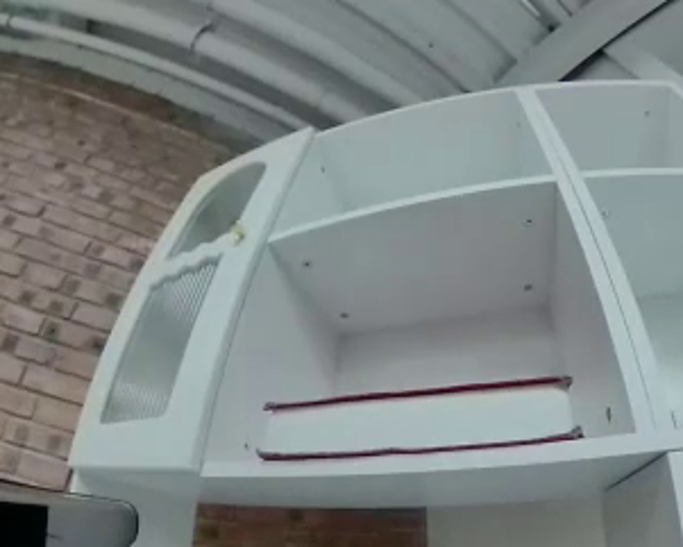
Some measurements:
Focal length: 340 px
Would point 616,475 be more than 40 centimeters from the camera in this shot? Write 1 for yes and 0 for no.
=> 0
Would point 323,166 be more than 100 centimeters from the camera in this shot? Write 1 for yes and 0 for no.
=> 0
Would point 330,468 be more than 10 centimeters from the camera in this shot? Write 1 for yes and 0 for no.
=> 1
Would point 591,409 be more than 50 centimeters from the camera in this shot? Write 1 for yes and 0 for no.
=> 0
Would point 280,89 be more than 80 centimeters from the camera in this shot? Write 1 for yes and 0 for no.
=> 1
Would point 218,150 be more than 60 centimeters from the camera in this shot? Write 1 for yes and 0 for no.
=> 1
